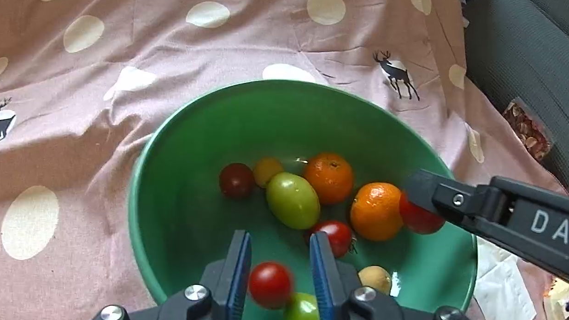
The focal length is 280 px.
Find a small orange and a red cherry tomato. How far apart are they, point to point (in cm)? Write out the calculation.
Small orange: pixel (373, 214), depth ≈ 19.8 cm
Red cherry tomato: pixel (271, 281), depth ≈ 13.8 cm
Gap across the image ≈ 7.6 cm
Depth gap = 19.8 − 13.8 = 6.0 cm
Straight-line distance = √(gap across the image² + depth gap²) = √(7.6² + 6.0²) = 9.7 cm
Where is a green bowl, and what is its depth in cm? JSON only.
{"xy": [184, 224], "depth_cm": 18.4}
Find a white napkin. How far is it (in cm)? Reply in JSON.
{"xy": [501, 295], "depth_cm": 20.6}
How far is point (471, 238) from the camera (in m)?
0.144
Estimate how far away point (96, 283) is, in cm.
14.8
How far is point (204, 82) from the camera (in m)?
0.312
